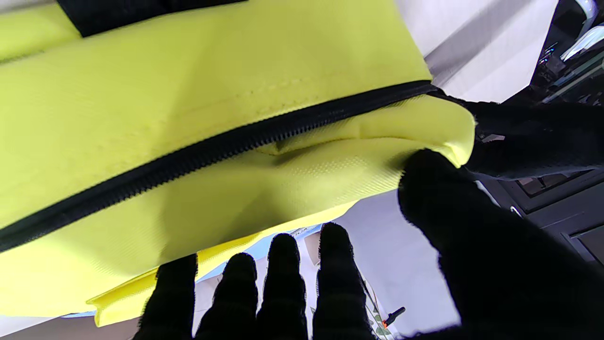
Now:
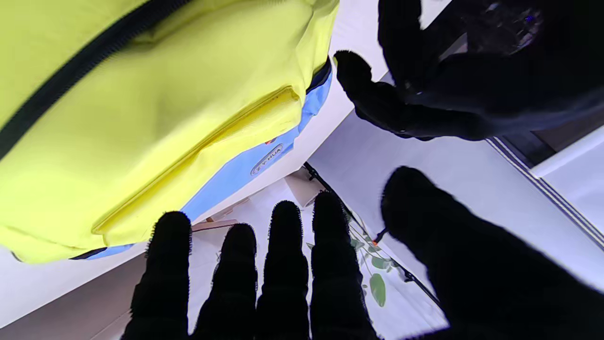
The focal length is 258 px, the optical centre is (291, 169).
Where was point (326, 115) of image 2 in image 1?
hidden
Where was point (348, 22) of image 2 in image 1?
hidden
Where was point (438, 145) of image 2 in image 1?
hidden
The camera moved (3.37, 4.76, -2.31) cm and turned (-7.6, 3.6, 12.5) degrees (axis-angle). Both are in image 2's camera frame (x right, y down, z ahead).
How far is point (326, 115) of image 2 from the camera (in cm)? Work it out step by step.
Same point in image 1: hidden, so can't triangulate
Depth ≈ 63.2 cm
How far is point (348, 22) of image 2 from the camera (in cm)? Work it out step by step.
Same point in image 1: hidden, so can't triangulate
Depth ≈ 36.4 cm
